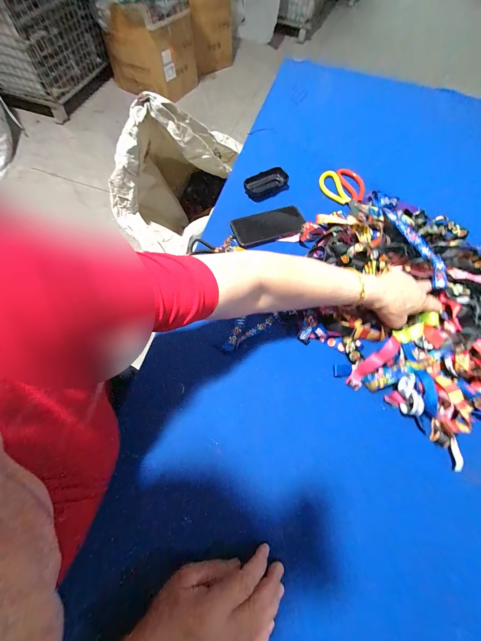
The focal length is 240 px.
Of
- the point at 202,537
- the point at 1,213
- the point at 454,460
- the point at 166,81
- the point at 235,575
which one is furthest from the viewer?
the point at 166,81

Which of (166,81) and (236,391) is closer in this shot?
(236,391)

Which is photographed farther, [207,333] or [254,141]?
[254,141]

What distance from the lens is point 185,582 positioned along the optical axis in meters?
0.289

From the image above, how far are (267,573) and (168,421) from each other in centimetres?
23.2

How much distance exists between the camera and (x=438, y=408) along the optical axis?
398 millimetres

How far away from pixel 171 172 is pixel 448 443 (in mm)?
1451

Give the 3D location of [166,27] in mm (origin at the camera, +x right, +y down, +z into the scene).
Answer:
(-504, -1987, 1636)

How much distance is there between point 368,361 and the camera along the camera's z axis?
414 millimetres

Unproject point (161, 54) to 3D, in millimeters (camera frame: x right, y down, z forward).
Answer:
(-582, -1963, 1783)

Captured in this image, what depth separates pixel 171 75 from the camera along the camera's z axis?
6.385 feet

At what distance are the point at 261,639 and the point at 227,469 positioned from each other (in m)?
0.174

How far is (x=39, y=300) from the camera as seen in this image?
20.1 centimetres

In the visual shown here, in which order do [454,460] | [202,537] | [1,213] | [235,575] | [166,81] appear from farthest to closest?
[166,81]
[454,460]
[202,537]
[235,575]
[1,213]

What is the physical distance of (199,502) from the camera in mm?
345

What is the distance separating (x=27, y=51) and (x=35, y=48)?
65 mm

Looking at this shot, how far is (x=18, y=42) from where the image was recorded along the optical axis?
4.613 ft

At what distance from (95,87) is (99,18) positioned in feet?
1.311

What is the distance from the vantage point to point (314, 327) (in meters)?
0.433

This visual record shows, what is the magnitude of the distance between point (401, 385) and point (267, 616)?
35.5cm

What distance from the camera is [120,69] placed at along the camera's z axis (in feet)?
6.099

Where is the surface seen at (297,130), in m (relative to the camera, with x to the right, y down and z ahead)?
(0.196, -0.655, 0.831)

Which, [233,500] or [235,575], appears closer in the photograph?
[235,575]
